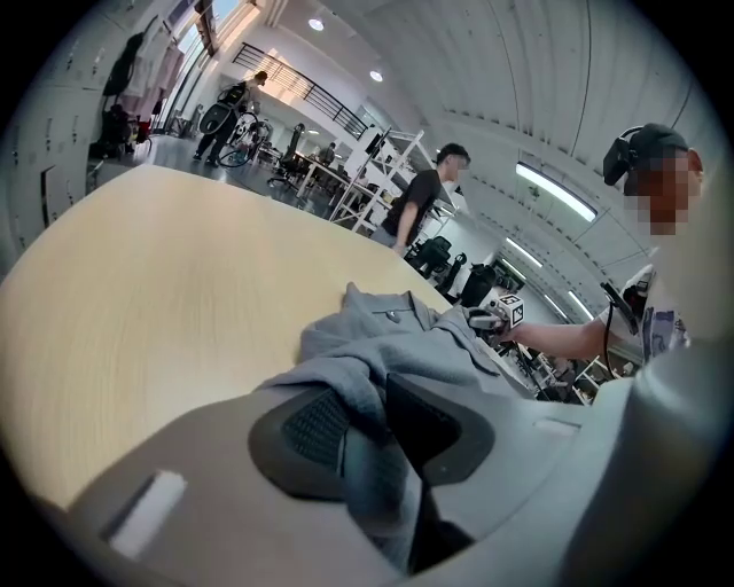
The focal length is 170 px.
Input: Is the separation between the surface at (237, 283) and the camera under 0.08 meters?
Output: No
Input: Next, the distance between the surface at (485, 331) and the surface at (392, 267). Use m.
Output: Approximately 0.361 meters.
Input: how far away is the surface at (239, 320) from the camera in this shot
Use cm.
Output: It's 12.8 centimeters away.
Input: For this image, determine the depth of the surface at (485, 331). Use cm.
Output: Approximately 45.1 centimeters.
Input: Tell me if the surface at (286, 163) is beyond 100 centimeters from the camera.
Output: Yes
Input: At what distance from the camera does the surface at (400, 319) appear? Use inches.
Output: 11.0 inches.
